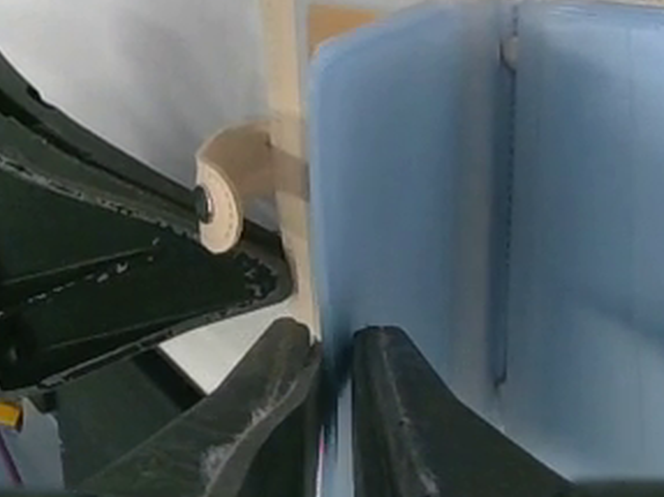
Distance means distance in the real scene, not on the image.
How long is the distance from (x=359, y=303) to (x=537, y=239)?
48 millimetres

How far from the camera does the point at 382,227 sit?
14.8 centimetres

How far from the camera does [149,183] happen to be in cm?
23.7

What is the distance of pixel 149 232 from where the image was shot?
0.735 ft

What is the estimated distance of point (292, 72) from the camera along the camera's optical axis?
0.22 meters

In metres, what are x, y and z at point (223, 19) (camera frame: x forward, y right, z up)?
(0.250, -0.030, 0.063)

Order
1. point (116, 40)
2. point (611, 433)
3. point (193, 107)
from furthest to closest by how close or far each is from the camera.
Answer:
point (116, 40) > point (193, 107) > point (611, 433)

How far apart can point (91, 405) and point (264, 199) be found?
0.20 meters

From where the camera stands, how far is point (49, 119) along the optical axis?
235 millimetres

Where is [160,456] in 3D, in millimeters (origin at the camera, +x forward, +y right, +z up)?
(88, -16, -20)

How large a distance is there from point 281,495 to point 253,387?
3.2cm

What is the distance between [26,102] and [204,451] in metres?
0.17

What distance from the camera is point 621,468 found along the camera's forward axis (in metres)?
0.17

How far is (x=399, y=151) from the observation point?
14.8 centimetres

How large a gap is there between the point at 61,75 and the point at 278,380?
0.870 feet

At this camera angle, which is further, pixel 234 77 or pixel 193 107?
pixel 193 107

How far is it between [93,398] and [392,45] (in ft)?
1.01

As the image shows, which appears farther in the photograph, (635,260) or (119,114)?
(119,114)

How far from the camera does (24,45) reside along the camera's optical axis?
367mm

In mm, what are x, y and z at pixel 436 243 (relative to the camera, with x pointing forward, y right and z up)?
(164, 19, 1)

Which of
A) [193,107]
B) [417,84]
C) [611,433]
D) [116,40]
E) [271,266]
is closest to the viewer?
[417,84]

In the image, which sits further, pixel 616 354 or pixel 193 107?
pixel 193 107

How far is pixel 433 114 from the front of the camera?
0.15 meters
